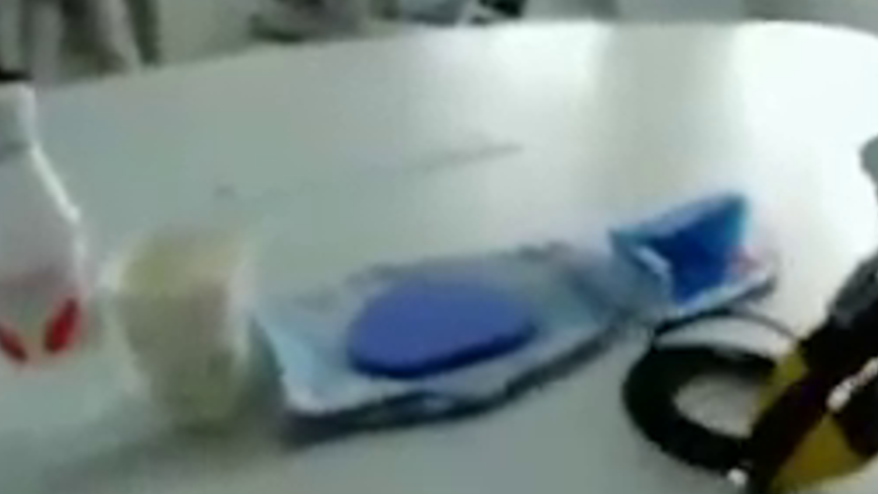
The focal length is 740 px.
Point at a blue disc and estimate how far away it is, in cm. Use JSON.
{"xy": [411, 331], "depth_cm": 40.7}
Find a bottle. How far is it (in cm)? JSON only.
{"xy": [22, 208], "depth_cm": 26.3}
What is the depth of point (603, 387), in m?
0.391
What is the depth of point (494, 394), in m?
0.377
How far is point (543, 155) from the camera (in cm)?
69.7
